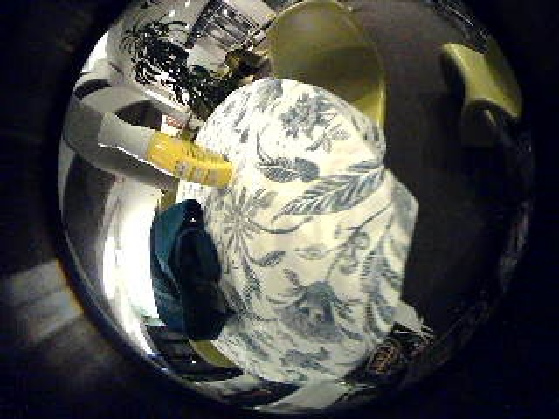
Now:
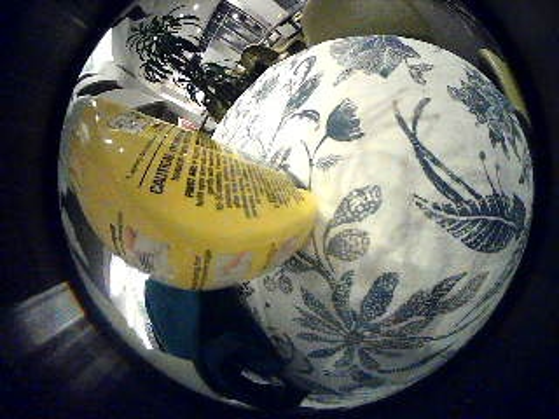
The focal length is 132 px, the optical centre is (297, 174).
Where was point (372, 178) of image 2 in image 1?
[245, 156]
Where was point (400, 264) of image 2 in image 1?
[247, 184]
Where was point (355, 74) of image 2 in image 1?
[256, 110]
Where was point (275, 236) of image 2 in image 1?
[209, 168]
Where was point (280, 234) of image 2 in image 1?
[211, 169]
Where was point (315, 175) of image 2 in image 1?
[234, 157]
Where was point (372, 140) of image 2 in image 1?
[249, 143]
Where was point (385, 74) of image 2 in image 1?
[263, 111]
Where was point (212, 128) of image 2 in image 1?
[195, 126]
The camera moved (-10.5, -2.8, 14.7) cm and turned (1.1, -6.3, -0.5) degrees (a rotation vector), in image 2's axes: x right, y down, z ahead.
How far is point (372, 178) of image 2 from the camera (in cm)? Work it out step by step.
Match in image 1: (245, 156)
Lens distortion: too large to triangulate
Estimated depth ~ 7.0 cm
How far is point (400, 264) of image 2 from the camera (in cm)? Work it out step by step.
Match in image 1: (247, 184)
Lens distortion: too large to triangulate
Estimated depth ~ 4.6 cm
